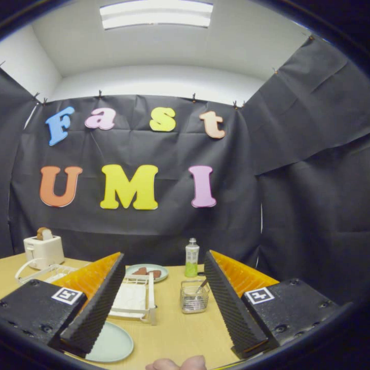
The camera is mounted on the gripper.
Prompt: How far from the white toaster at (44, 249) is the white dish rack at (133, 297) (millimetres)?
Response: 442 mm

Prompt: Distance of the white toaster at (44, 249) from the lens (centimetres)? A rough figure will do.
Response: 44 cm

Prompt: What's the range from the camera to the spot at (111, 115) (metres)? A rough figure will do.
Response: 1.02 m

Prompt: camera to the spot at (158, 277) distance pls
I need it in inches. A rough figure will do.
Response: 23 in

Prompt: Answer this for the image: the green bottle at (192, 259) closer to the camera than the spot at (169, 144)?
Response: Yes

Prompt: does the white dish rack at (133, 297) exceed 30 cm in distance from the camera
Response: Yes

